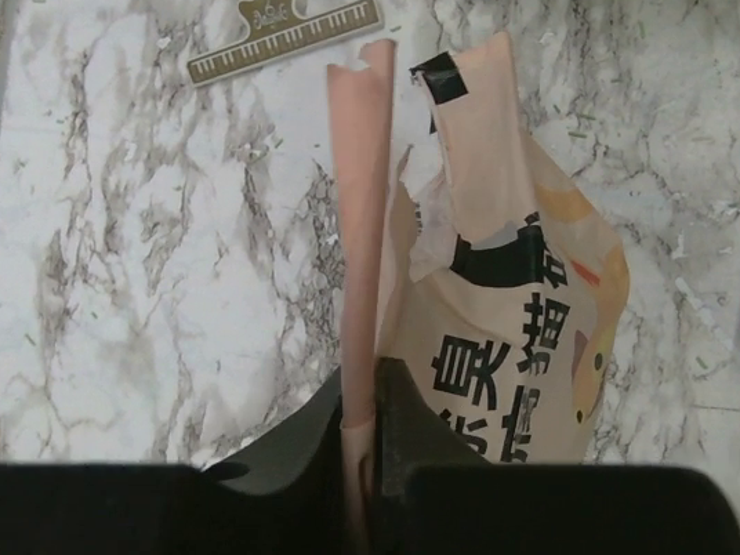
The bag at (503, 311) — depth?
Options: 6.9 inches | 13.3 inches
6.9 inches
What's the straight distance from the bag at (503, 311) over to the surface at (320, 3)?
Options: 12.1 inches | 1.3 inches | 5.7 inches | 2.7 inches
12.1 inches
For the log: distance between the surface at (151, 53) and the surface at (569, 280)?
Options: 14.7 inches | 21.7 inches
14.7 inches
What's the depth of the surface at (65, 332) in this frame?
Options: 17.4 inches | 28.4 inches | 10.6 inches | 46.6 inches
17.4 inches
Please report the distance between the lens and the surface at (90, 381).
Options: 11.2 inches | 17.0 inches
17.0 inches
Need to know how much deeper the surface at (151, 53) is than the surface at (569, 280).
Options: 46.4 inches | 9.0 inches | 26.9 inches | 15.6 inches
9.0 inches
